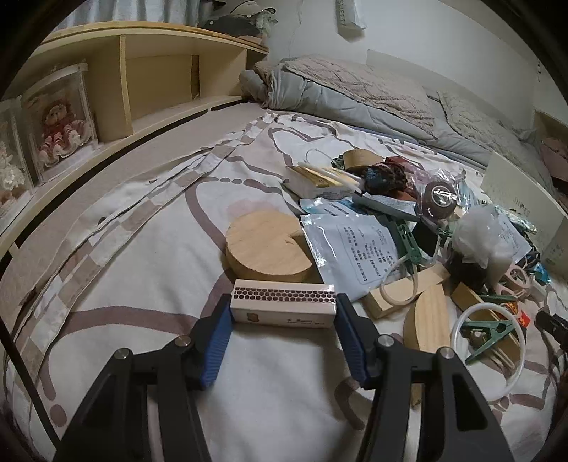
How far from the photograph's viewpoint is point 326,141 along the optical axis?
41.2 cm

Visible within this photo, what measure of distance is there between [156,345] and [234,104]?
0.951 metres

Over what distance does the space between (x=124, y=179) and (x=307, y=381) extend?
33.9 cm

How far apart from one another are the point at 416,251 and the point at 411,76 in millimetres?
1290

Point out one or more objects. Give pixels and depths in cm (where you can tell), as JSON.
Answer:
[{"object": "round wooden block", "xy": [266, 249], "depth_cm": 14.6}, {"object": "wooden shelf", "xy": [160, 71]}, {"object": "pale matchbox", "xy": [284, 308], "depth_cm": 10.5}]

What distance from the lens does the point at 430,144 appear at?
688mm

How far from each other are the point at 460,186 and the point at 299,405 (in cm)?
37.2

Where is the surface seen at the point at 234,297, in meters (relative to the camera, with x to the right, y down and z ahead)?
(-0.025, 0.029, 0.111)

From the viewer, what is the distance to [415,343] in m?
0.102

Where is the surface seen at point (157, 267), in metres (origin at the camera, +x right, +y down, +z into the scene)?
(-0.082, 0.016, 0.126)

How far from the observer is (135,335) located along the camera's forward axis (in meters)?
0.091

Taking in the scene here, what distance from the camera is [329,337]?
0.115 meters

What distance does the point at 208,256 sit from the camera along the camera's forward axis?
0.480 ft

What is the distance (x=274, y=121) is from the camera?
0.420 metres

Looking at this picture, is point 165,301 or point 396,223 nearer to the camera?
point 165,301

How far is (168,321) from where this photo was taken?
0.103 m

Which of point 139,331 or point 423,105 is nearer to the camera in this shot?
point 139,331

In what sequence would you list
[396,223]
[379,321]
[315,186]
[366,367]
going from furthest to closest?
[315,186] → [396,223] → [379,321] → [366,367]
